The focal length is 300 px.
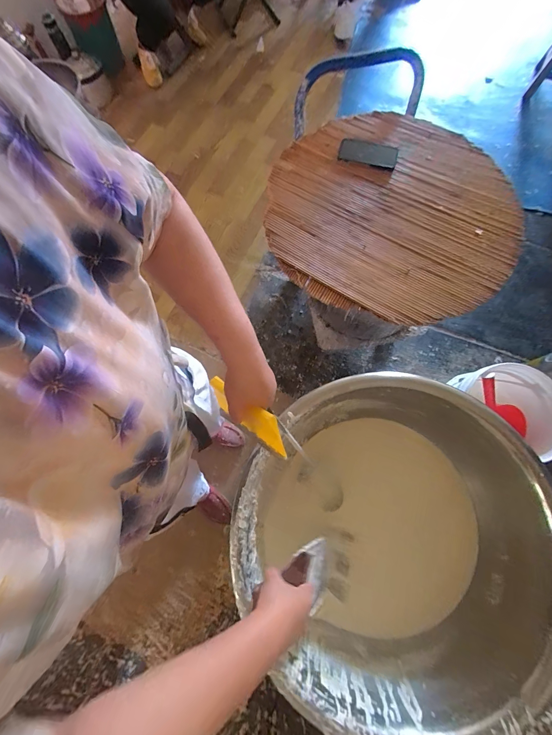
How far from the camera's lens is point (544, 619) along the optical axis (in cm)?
51.5

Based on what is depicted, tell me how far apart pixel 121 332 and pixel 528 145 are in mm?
1607

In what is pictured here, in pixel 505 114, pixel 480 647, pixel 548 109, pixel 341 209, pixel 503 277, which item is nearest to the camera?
pixel 480 647

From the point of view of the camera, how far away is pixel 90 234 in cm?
21.7

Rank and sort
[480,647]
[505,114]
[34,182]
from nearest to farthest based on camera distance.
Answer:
[34,182] → [480,647] → [505,114]

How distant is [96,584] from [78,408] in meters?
0.147

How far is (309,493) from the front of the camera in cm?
68.2

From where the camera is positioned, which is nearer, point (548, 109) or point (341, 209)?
point (341, 209)

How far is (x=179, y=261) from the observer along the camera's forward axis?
0.357 meters

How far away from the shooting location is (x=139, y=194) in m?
0.248

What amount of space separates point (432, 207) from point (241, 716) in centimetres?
115.1

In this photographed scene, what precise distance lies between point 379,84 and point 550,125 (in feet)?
2.728

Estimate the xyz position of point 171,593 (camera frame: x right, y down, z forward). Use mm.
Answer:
(-380, 826, 1101)

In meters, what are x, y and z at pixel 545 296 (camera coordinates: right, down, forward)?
(1.029, -0.272, 1.152)

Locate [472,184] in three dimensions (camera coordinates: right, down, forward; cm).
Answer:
(45.6, -42.6, 70.0)

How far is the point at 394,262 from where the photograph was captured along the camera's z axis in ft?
2.336

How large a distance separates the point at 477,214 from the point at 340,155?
14.40 inches

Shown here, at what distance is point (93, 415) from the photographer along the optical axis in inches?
8.19

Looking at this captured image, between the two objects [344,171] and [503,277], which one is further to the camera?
[344,171]

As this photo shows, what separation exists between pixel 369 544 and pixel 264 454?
42.4cm

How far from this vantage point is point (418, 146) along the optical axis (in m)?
0.765

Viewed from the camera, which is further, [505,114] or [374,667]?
[505,114]

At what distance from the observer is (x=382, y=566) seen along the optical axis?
0.710 metres
